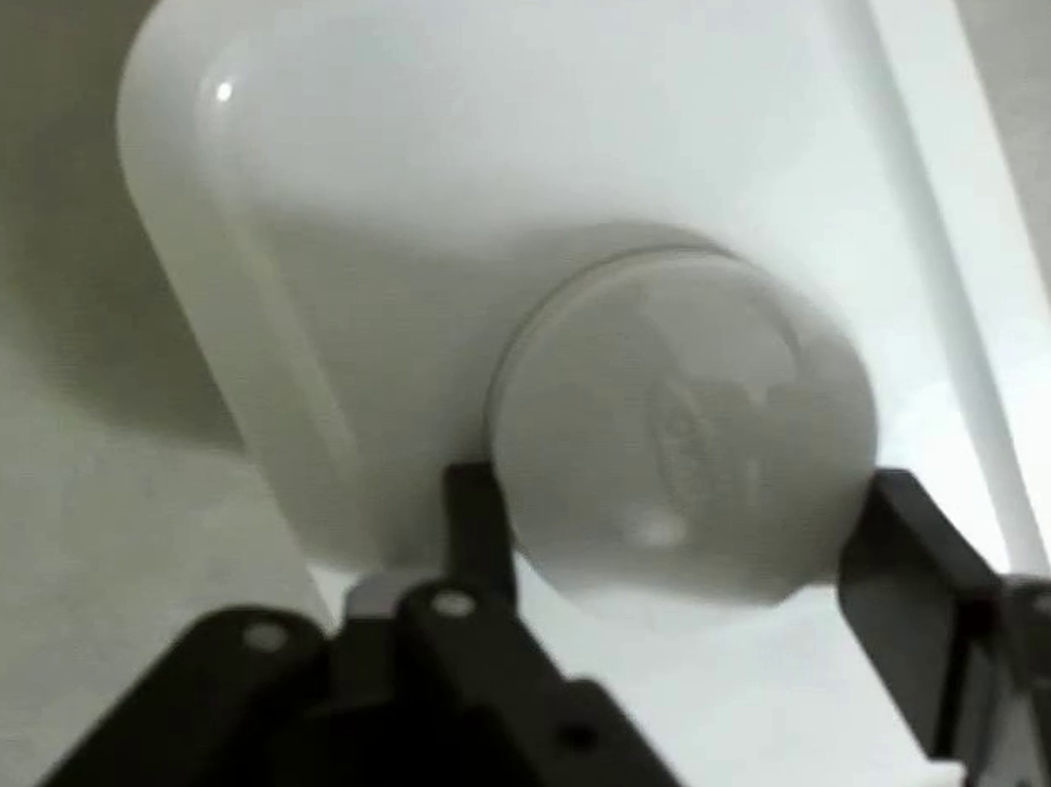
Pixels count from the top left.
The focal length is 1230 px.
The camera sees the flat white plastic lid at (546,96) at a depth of 15.3 cm.
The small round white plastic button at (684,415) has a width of 5.1 cm.
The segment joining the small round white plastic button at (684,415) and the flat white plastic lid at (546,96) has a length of 4.4 cm.
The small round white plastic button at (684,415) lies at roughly 15.9 cm from the camera.
